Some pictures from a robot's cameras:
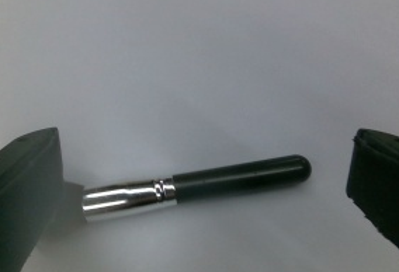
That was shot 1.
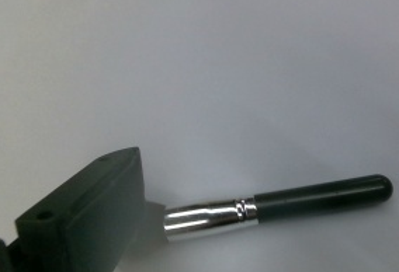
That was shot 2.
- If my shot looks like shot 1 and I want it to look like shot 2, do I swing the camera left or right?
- Left
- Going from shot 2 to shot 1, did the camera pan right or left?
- Right
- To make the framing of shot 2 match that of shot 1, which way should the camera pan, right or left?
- Right
